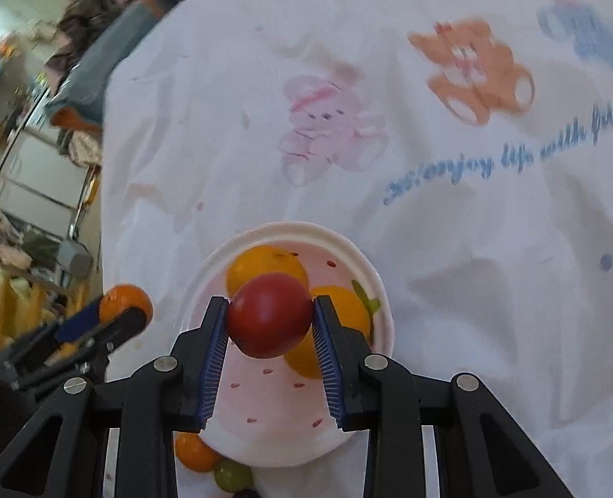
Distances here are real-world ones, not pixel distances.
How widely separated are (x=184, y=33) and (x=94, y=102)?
23.9cm

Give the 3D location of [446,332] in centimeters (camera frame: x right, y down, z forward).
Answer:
(8.9, 5.3, 17.7)

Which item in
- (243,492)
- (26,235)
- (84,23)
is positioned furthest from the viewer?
(26,235)

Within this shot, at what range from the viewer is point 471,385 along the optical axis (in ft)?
0.23

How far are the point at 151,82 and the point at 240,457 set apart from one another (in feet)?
1.77

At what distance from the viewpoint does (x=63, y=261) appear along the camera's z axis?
4.933 feet

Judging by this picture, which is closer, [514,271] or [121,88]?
[514,271]

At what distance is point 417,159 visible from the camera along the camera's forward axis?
21.7 cm

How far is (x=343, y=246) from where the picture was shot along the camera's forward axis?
8.95 inches

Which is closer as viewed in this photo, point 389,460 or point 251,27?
point 389,460

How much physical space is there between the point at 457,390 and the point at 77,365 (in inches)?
7.04

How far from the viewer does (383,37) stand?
270 millimetres

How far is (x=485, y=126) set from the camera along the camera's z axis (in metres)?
0.20

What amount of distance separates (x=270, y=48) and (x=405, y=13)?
0.19m

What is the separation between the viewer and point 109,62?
41.7 cm

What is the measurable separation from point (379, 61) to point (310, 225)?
18.6cm

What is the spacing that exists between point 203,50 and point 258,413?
0.55 metres

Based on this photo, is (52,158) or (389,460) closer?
(389,460)

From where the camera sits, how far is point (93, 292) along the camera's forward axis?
4.782 ft

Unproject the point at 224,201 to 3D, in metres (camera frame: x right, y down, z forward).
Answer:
(-0.085, -0.049, 0.312)

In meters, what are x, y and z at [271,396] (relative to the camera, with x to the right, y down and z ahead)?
(-0.025, 0.119, 0.229)

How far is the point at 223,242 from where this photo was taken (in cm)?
29.5

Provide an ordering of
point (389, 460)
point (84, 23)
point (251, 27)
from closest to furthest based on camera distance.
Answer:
point (389, 460), point (251, 27), point (84, 23)
